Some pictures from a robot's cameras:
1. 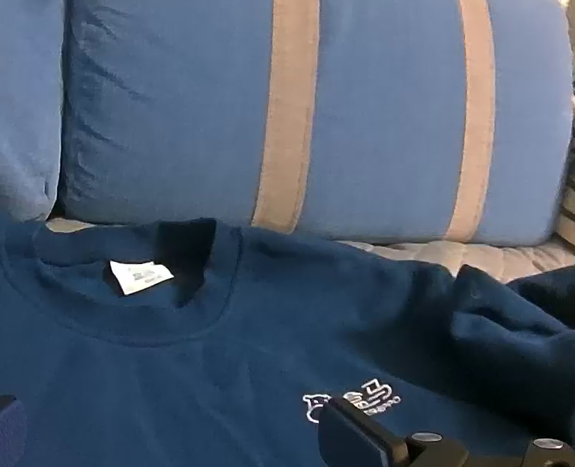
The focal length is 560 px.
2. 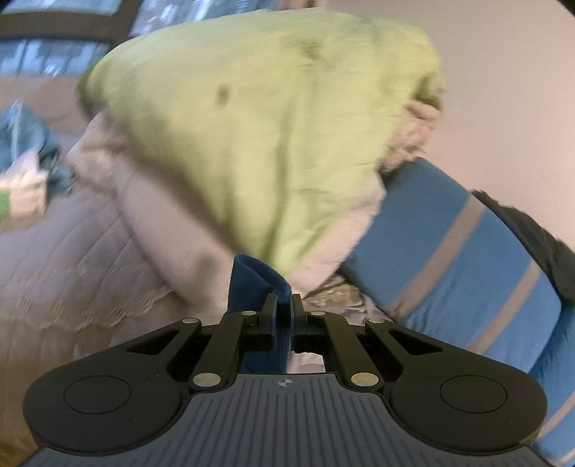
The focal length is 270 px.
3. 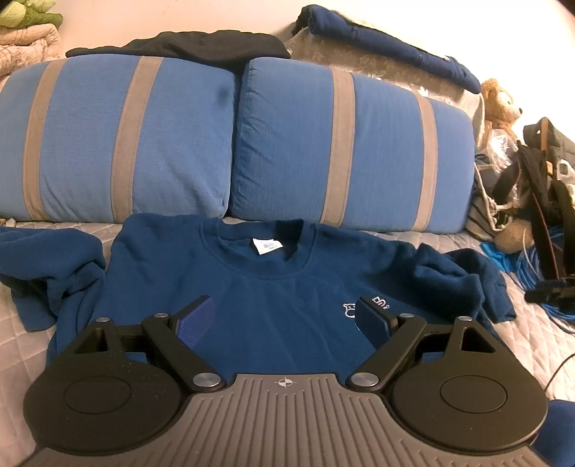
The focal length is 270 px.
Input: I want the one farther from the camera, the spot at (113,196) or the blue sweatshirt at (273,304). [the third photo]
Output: the spot at (113,196)
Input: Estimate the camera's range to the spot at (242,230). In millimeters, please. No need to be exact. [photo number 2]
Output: 245 mm
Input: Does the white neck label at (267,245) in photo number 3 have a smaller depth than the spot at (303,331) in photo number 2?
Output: no
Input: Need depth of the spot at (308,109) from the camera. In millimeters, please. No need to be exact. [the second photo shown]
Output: 245 mm
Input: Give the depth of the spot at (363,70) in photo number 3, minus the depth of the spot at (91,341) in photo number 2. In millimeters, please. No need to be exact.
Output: 262 mm
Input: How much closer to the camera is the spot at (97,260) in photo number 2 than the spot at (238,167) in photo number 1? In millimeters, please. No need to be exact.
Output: 129 mm
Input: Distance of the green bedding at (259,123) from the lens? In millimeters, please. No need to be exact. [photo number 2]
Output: 234 mm
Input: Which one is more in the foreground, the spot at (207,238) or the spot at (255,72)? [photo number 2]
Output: the spot at (255,72)
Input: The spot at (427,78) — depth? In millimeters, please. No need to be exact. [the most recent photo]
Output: 536 mm
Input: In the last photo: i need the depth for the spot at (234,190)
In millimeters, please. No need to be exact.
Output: 457 mm
